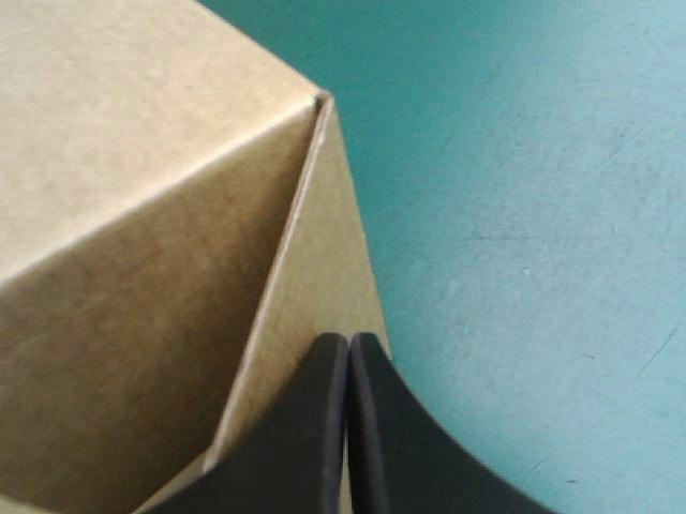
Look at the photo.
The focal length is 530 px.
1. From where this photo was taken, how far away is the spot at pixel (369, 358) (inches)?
4.1 in.
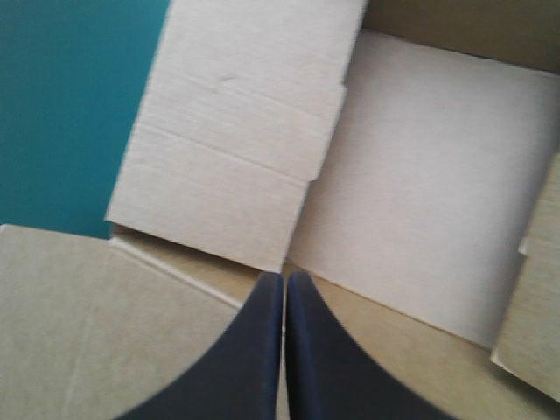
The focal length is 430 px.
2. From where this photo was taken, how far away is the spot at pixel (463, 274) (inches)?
11.1 in.
